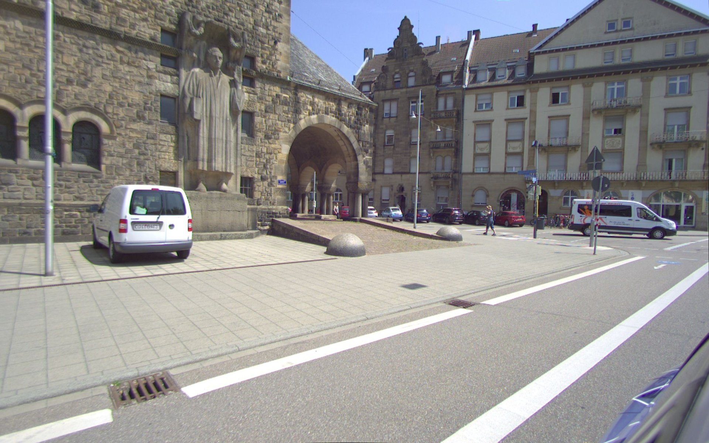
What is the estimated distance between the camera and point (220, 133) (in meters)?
14.2

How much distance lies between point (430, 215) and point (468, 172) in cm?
810

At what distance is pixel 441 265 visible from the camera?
981 cm

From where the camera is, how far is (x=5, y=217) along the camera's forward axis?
10655 mm

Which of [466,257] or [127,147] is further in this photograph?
[127,147]

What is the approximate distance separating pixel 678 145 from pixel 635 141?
11.3 feet

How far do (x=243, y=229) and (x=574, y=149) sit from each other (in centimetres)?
3798

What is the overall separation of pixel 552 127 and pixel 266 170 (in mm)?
36041

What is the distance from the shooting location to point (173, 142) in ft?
44.7

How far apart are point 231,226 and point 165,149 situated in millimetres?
3619

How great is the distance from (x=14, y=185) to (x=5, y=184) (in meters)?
0.18

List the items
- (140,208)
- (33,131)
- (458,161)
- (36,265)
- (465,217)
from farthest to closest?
(458,161) > (465,217) > (33,131) > (140,208) > (36,265)

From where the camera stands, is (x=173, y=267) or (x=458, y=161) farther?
(x=458, y=161)

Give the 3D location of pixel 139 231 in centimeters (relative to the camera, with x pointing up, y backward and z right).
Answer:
(-31, -840, -481)

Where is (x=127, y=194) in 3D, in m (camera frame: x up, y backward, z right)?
(0.49, -8.33, -5.05)

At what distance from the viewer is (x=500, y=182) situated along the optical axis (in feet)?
138

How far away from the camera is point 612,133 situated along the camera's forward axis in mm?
37611

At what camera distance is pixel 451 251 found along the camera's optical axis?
12823mm

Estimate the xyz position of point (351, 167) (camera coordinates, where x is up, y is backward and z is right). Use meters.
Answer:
(2.62, -20.09, 0.10)

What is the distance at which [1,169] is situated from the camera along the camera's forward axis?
10605 mm

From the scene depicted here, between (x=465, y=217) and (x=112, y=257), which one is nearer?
(x=112, y=257)

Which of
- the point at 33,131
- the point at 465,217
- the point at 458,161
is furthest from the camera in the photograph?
the point at 458,161

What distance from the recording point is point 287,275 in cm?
795
